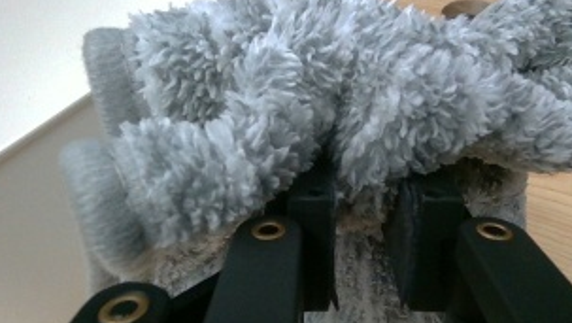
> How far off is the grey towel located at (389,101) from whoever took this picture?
7.2 cm
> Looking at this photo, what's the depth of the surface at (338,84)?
7.4 cm
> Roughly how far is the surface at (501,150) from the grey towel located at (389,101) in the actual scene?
2.4 cm
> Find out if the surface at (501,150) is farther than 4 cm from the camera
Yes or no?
Yes
